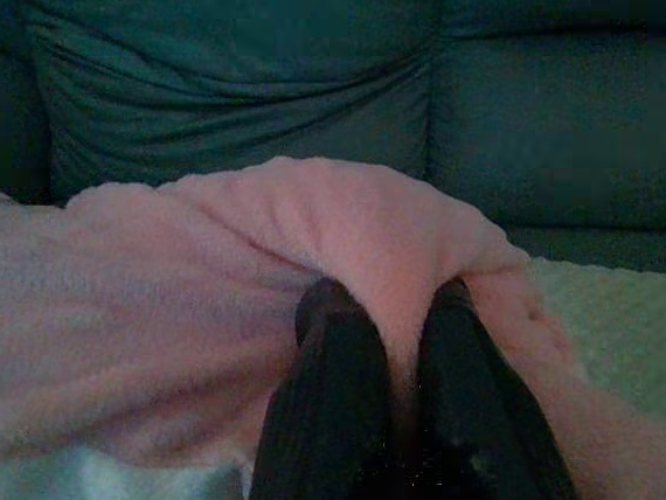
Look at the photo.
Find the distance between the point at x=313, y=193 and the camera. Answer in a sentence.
Along the camera's viewing axis, the point at x=313, y=193 is 105 mm out.

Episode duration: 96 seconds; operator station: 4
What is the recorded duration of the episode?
The recorded duration of the episode is 96 seconds.

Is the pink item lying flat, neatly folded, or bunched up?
Bunched up

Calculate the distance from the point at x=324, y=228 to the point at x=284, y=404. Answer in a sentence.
The distance separating the point at x=324, y=228 and the point at x=284, y=404 is roughly 40 mm.

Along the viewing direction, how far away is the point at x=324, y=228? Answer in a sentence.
The distance from the camera to the point at x=324, y=228 is 94 mm.

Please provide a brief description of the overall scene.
Two dark gripper fingers reach toward a soft pink blanket that is gathered into a raised fold. Behind it is the dark blue-green padded back of what appears to be a sofa, and a pale surface is visible on the right. The lighting is dim.

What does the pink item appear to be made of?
Soft, fleecy fabric

